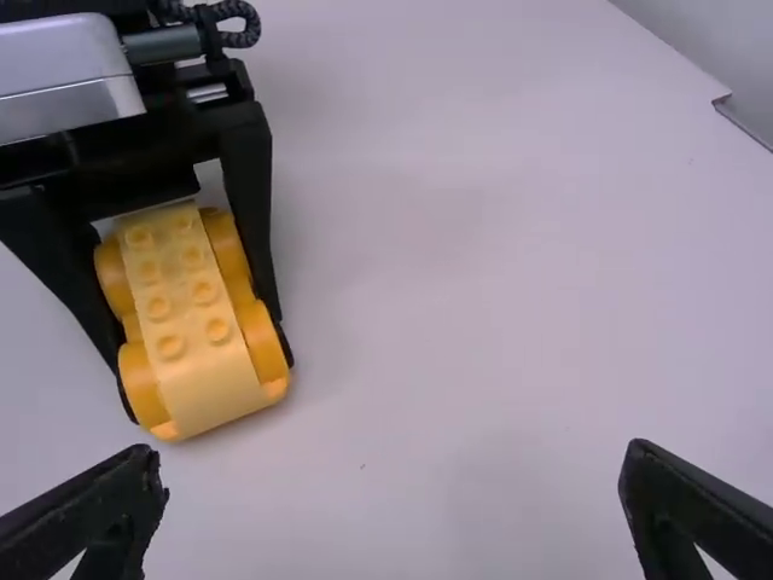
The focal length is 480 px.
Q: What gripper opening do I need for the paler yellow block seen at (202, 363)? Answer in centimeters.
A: 4.8
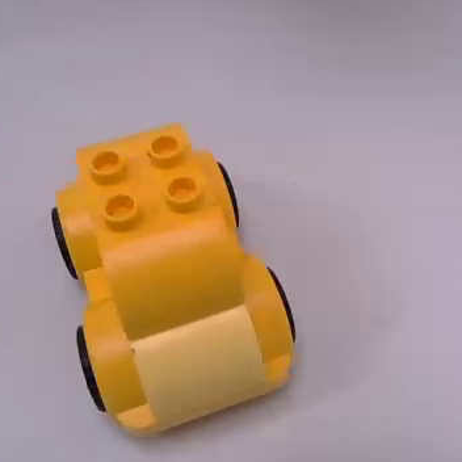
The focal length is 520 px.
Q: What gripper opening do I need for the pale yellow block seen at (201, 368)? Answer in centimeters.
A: 3.2
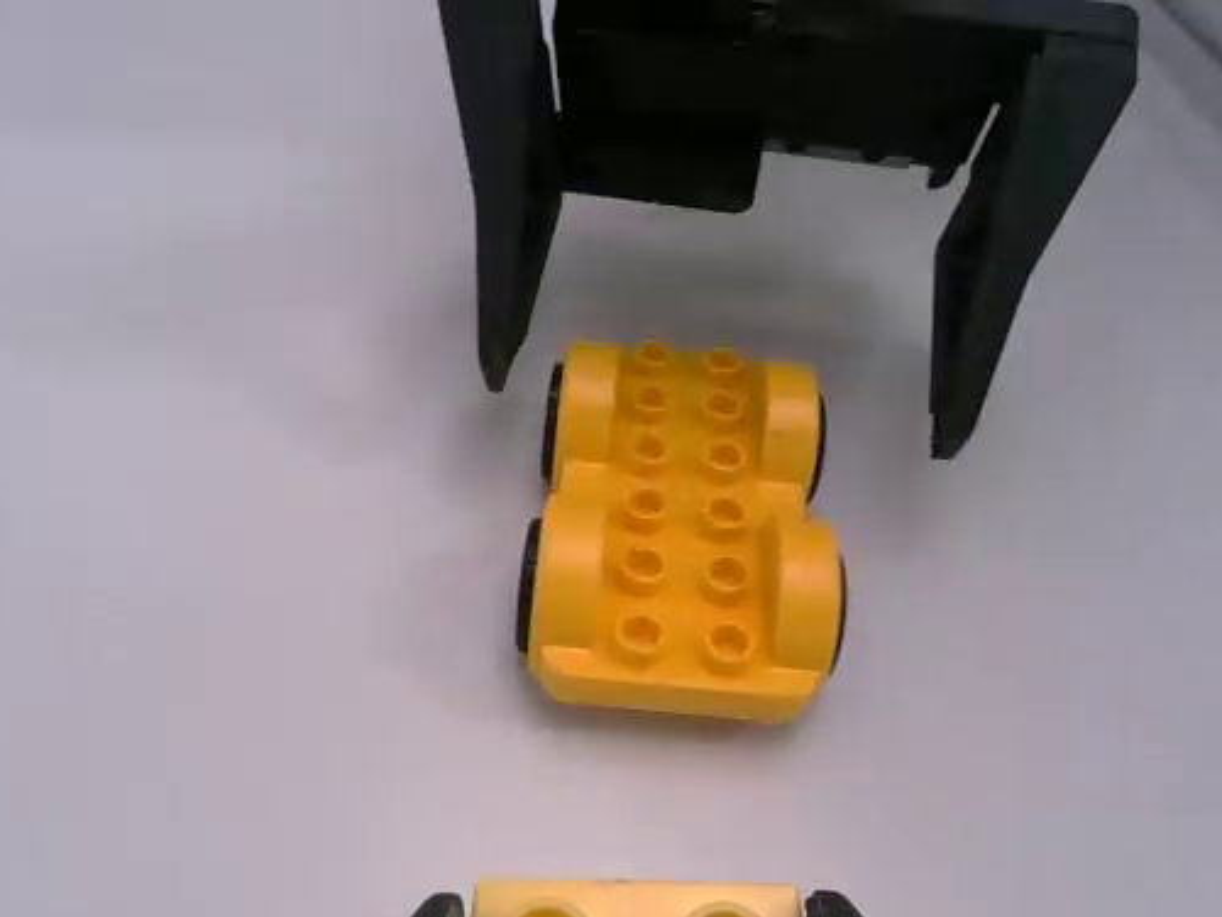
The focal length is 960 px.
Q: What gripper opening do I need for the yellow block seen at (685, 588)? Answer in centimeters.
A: 5.5
